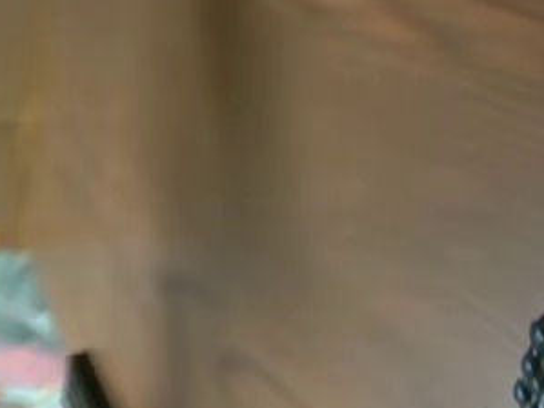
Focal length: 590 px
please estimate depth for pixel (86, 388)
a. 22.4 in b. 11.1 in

a

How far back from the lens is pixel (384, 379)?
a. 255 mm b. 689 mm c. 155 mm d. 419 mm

a

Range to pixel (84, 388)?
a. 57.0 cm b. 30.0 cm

a

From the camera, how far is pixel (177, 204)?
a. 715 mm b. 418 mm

b

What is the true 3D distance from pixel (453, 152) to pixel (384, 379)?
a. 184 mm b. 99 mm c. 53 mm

b

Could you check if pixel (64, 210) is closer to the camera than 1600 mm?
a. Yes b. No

a

